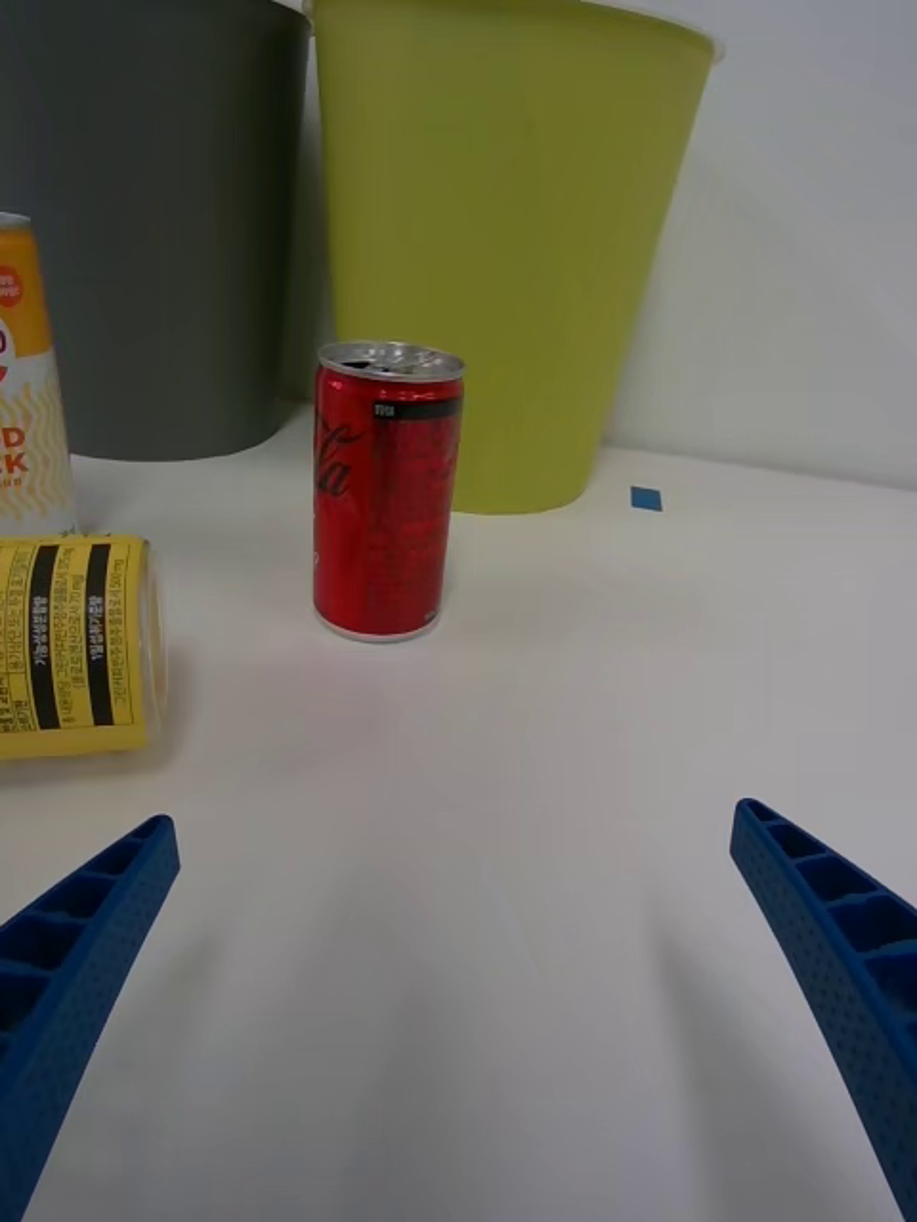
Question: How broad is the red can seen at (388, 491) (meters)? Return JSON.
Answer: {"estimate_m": 0.050}

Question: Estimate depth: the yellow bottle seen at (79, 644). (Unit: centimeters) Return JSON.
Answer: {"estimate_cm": 19.1}

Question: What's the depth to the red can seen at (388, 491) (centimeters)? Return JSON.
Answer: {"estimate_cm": 26.2}

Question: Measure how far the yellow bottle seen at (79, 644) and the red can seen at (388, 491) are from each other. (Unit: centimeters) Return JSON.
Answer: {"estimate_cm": 11.3}

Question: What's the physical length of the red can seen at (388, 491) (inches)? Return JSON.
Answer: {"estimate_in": 4.4}

